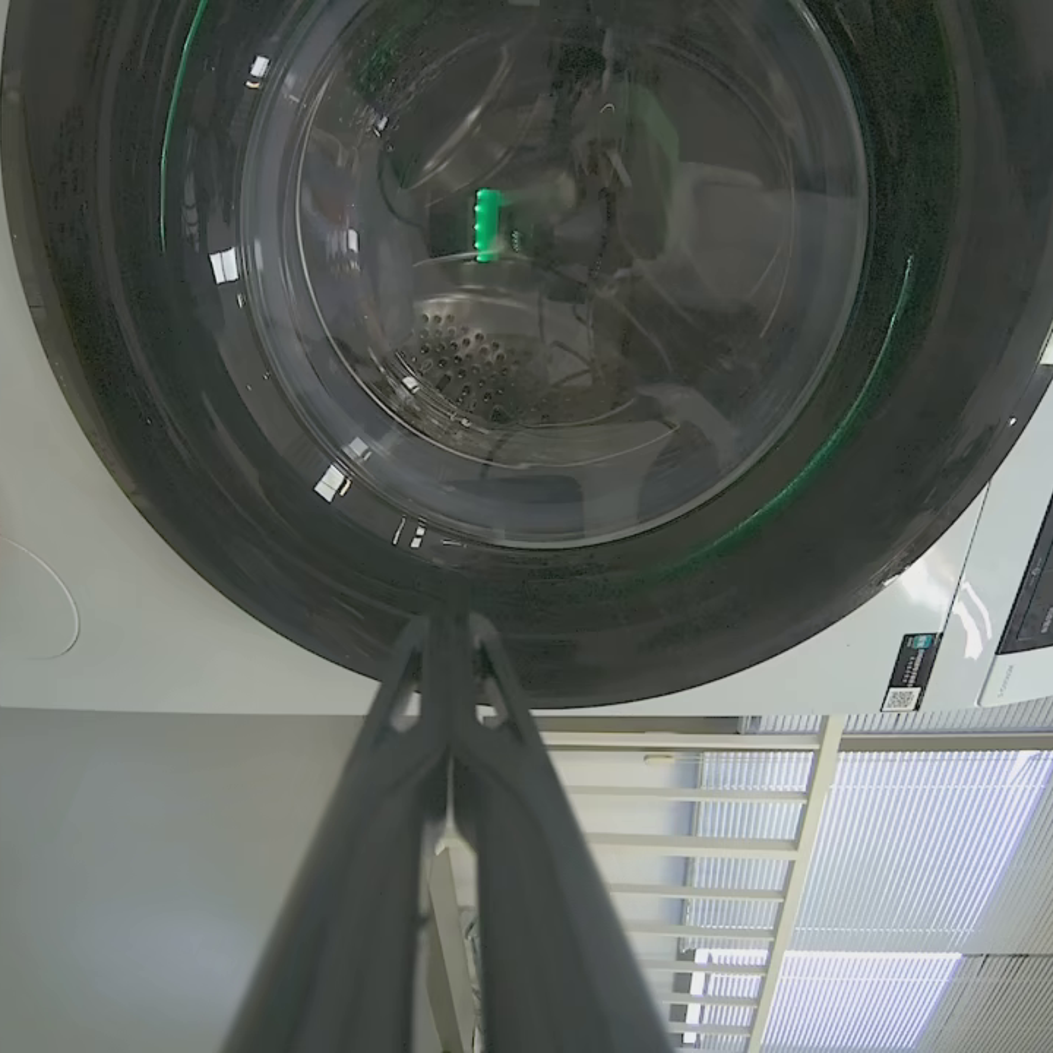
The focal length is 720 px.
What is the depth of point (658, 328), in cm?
34.7
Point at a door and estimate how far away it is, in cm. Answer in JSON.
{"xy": [936, 438], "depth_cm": 30.2}
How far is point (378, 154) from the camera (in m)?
0.335
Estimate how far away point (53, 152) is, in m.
0.290
